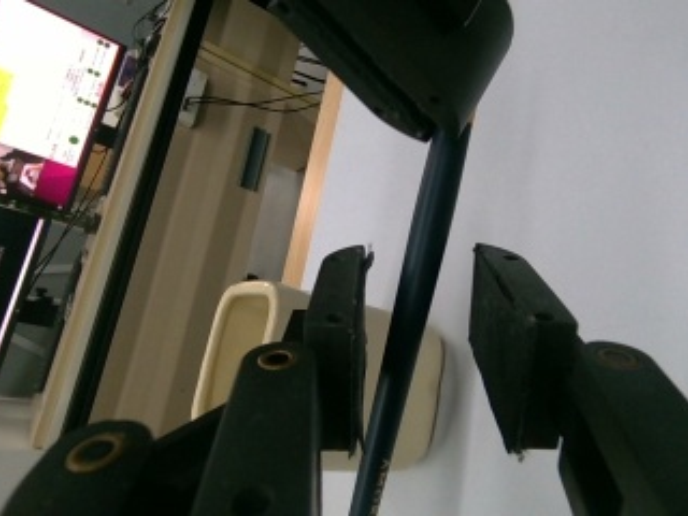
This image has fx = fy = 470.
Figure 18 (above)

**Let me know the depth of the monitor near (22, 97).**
Estimated at 58.5 inches.

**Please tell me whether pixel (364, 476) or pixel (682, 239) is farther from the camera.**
The farther one is pixel (682, 239).

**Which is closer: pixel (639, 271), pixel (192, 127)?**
I'd say pixel (639, 271).

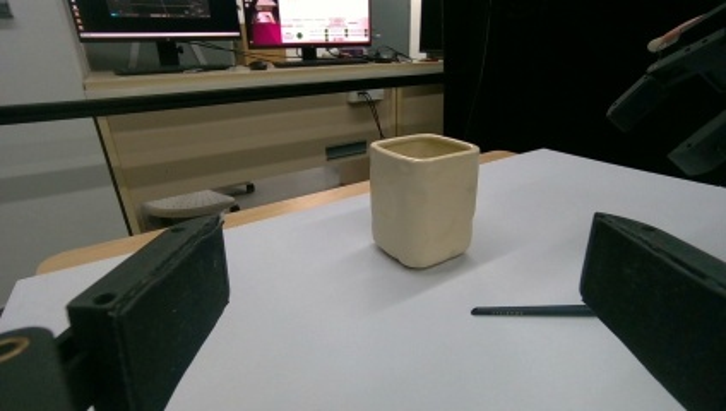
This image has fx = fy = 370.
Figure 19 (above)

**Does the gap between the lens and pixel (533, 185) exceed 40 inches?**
no

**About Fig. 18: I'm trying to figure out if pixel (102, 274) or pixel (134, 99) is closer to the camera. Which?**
Looks like pixel (102, 274).

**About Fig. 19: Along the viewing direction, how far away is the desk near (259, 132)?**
It's roughly 57.4 inches from the lens.

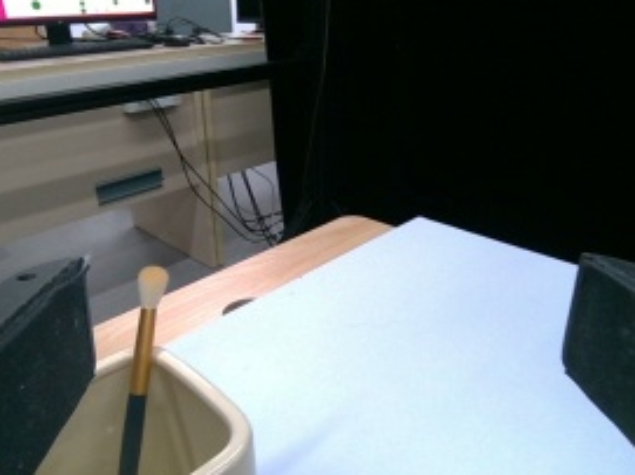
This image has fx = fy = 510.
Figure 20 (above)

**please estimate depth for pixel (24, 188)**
48.4 inches, roughly.

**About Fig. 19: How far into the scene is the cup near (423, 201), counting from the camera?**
It's 12.3 inches away.

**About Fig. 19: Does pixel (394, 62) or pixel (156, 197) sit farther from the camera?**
Pixel (394, 62) is farther.

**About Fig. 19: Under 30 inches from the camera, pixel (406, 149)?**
yes

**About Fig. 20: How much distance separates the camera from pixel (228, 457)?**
Approximately 6.3 inches.

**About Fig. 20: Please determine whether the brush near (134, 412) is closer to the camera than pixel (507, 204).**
yes

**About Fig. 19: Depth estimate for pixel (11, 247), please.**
About 44.8 inches.

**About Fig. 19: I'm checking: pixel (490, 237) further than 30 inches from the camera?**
no

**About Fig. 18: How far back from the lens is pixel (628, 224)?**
7.4 inches or so.

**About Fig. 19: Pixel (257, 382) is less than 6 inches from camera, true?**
no

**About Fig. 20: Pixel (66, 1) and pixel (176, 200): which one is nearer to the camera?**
Pixel (66, 1) is closest.

